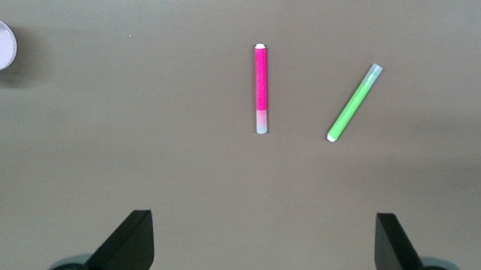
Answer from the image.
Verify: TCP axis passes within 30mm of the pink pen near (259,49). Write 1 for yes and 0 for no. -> 0
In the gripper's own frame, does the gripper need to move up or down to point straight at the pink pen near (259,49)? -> Go up.
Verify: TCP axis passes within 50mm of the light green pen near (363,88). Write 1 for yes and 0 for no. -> 0
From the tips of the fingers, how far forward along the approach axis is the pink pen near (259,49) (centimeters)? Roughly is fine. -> About 39cm along the axis.
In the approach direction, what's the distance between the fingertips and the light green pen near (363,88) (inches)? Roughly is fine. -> I'd say 15in.
